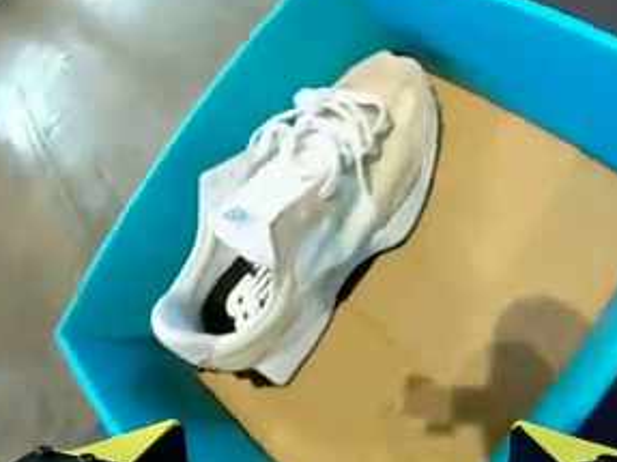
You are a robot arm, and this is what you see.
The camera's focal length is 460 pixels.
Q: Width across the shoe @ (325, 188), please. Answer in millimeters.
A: 116 millimetres
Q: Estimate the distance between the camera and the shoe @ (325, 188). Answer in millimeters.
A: 282 millimetres
